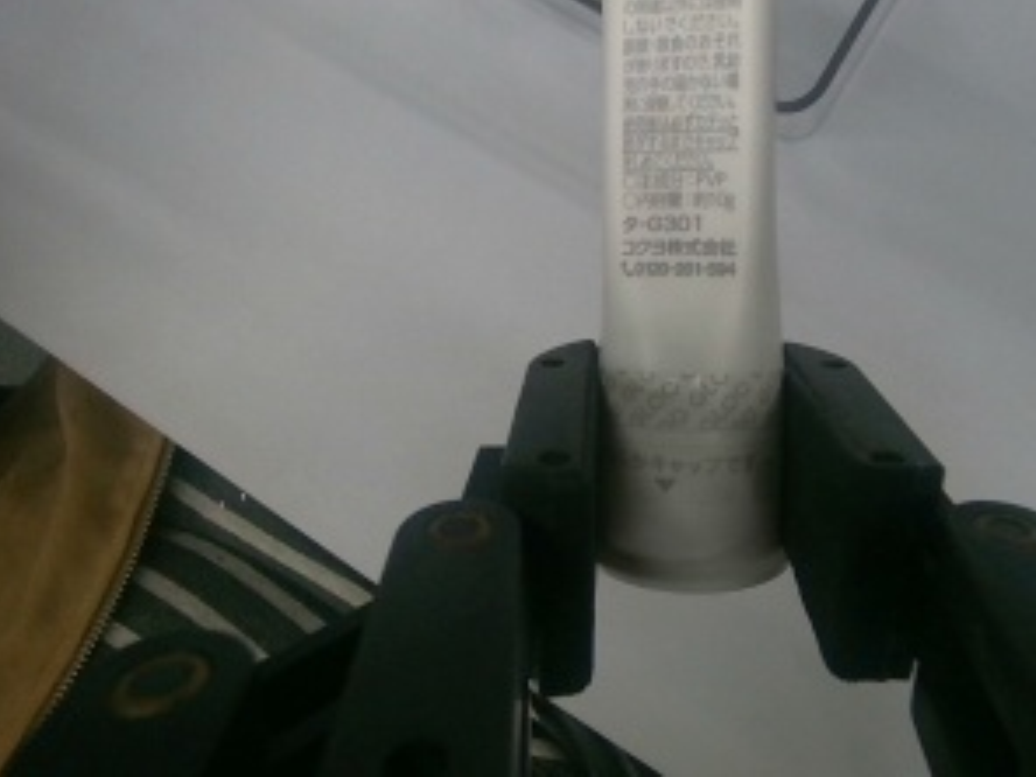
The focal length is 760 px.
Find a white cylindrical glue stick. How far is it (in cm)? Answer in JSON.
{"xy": [691, 330], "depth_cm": 8.6}
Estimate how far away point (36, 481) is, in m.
0.354
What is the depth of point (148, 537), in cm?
33.4
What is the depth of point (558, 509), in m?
0.073
